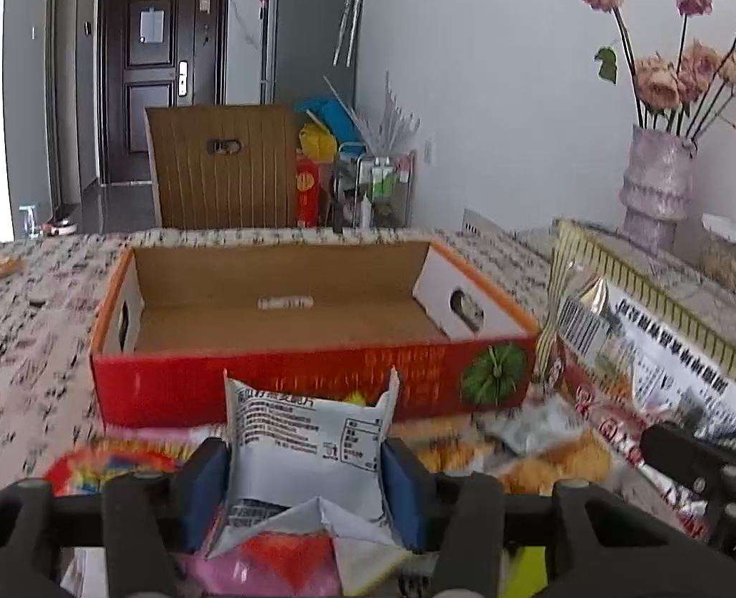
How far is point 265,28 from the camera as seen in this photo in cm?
286.7

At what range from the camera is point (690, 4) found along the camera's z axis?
0.549m

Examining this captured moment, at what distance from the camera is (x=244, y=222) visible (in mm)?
1327

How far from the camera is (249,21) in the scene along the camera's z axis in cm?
419.3

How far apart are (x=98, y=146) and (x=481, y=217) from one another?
150.87 inches

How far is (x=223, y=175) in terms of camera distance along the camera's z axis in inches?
49.82

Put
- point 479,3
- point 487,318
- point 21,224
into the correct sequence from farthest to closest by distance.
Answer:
point 21,224
point 479,3
point 487,318

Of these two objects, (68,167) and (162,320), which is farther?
(68,167)

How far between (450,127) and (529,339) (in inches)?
65.09

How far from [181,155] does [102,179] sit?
361.6 cm

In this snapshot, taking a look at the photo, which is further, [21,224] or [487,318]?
[21,224]

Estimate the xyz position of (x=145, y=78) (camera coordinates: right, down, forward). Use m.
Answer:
(-1.924, -1.989, 4.157)

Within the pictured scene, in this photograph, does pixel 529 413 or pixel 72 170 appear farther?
pixel 72 170

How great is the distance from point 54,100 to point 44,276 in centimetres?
335.7

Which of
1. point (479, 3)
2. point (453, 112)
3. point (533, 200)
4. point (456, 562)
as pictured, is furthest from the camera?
point (453, 112)

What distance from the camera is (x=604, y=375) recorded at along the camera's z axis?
0.715 feet

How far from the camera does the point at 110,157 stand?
4.266 m

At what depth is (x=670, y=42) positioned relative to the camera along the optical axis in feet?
2.806

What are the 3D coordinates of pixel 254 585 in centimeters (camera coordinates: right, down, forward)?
(-5.0, 13.5, 22.1)

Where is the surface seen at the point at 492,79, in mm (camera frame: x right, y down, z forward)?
(409, -698, 1574)

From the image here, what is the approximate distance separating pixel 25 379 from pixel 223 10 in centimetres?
468.3

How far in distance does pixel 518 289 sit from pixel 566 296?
0.444m

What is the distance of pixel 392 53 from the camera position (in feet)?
7.932
